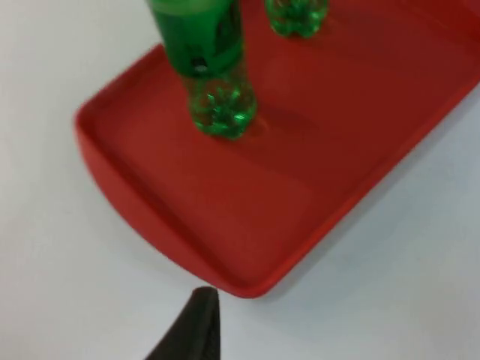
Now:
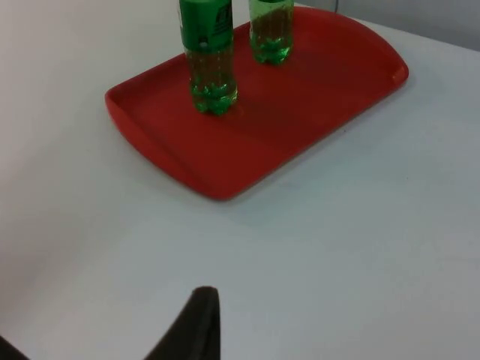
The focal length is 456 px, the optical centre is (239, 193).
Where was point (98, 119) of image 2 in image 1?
[70, 158]
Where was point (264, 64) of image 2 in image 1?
[289, 38]
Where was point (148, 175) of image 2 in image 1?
[147, 253]
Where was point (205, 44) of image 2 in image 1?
[203, 68]
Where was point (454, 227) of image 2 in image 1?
out of view
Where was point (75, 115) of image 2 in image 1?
[38, 154]
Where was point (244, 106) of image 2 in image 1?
[267, 120]
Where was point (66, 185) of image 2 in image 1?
[41, 278]
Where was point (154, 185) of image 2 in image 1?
[157, 271]
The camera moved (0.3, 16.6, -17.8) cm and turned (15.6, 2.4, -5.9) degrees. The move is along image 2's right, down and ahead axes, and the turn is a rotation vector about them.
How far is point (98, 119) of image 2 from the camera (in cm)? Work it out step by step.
Match in image 1: (70, 158)
Lens distortion: small
With the camera's turn undone = (70, 158) rotated by (-15.6, -2.4, 5.9) degrees = (44, 265)
Parallax in y = 265 - 119 = 146 px
Pixels from centre = 265 - 193 = 72 px
Depth = (focal length * move down - pixels from centre * move ahead) / parallax = (456 * 16.6 - 72 * (-17.8)) / 146 = (7569.6 - (-1281.6)) / 146 = 8851.2 / 146 = 60.6 cm
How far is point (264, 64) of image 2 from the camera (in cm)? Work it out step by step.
Match in image 1: (289, 38)
Lens distortion: small
With the camera's turn undone = (289, 38) rotated by (-15.6, -2.4, 5.9) degrees = (276, 172)
Parallax in y = 172 - 64 = 108 px
Pixels from centre = 172 - 193 = -21 px
Depth = (focal length * move down - pixels from centre * move ahead) / parallax = (456 * 16.6 - (-21) * (-17.8)) / 108 = (7569.6 - 373.8) / 108 = 7195.8 / 108 = 66.6 cm
